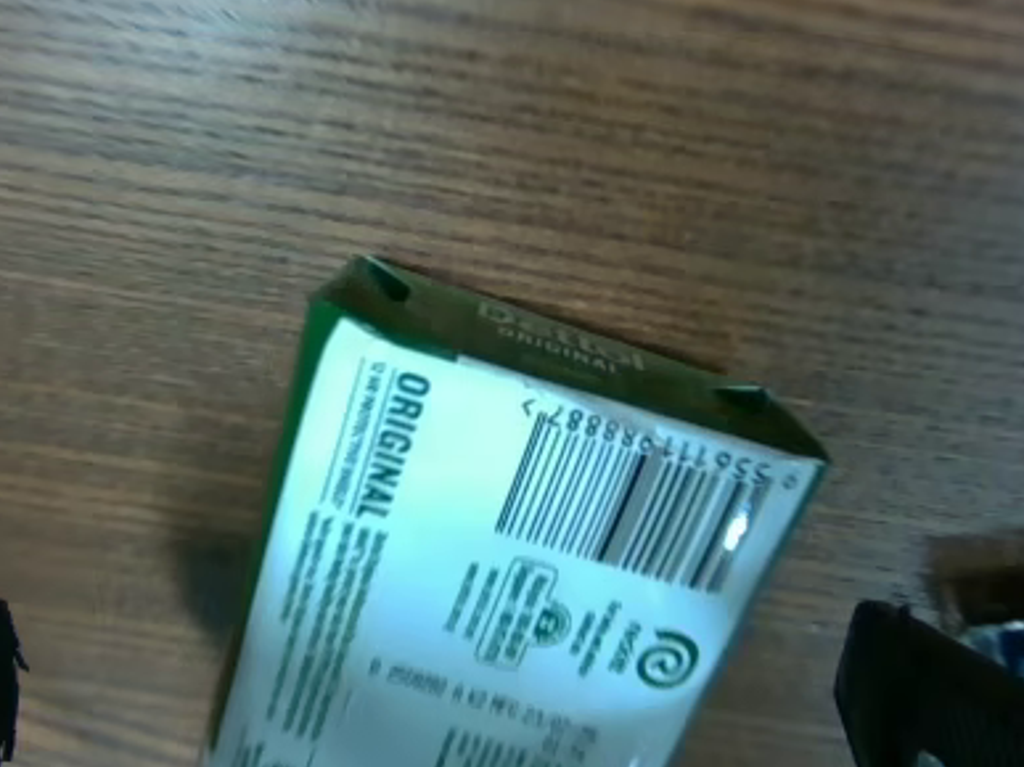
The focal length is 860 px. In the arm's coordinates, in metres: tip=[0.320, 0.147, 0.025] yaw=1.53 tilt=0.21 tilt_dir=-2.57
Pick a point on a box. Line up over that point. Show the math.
Box: at (512, 554)
Where the gripper would land: (425, 639)
Offset right in the image: about 0.010 m
Offset up in the image: about 0.011 m
Image right, in the arm's axes = (cos(yaw), sin(yaw)) = (cos(1.53), sin(1.53)) = (0.041, 0.999)
Image up, in the arm's axes = (-sin(yaw), cos(yaw)) = (-0.999, 0.041)
Move = offset right * image right + offset up * image up = 0.010 * (0.041, 0.999) + 0.011 * (-0.999, 0.041) = (-0.011, 0.010) m
Target = tip + move = (0.320, 0.147) + (-0.011, 0.010) = (0.309, 0.157) m
Length of the move = sqrt((-0.011)^2 + 0.010^2) = 0.015 m
Lined up already (within 0.02 m)? 0.015 < 0.02, so yes
